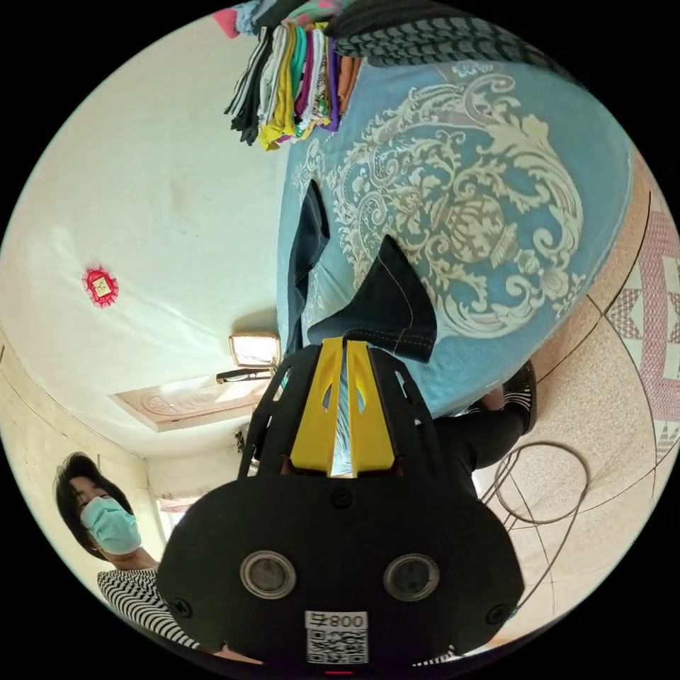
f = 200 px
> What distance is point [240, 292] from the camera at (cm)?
Approximately 107.6 centimetres.
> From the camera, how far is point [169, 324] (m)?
About 0.988 metres from the camera.
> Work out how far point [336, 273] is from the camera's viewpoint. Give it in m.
It's roughly 0.444 metres from the lens.
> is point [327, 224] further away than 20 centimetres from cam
Yes.
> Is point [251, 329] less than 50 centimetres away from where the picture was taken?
No.
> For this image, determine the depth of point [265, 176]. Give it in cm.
Approximately 64.6 centimetres.
